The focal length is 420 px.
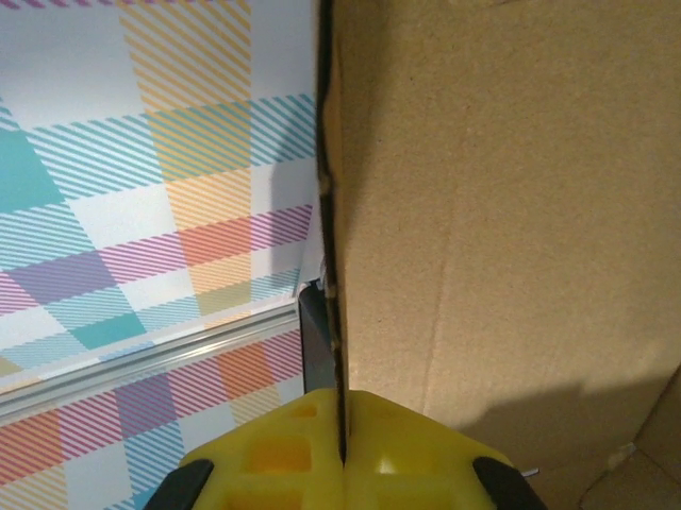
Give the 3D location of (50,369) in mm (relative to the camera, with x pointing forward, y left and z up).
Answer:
(650, 448, -177)

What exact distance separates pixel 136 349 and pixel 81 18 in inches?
22.57

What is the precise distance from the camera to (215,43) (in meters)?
0.310

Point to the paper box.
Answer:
(500, 213)

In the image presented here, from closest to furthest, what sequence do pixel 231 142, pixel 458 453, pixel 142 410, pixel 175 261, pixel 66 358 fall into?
pixel 458 453 → pixel 231 142 → pixel 175 261 → pixel 66 358 → pixel 142 410

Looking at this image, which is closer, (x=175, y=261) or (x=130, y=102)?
(x=130, y=102)

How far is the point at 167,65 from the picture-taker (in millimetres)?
311

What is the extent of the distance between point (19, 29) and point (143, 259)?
0.956ft

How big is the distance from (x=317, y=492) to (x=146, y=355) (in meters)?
0.758

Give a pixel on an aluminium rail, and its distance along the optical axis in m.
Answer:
(160, 351), 0.733 m

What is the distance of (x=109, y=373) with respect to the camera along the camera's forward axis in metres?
0.705

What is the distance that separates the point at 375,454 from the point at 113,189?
1.321ft

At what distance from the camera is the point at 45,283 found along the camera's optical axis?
0.472 metres

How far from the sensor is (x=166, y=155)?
0.384 m

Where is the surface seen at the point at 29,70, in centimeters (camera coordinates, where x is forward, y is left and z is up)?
(27.8, 20.6, 12.5)

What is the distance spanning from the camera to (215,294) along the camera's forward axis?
0.657 meters

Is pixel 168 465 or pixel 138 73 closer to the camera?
pixel 138 73

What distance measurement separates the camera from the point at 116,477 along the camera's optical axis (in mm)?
652

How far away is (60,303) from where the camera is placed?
517 millimetres
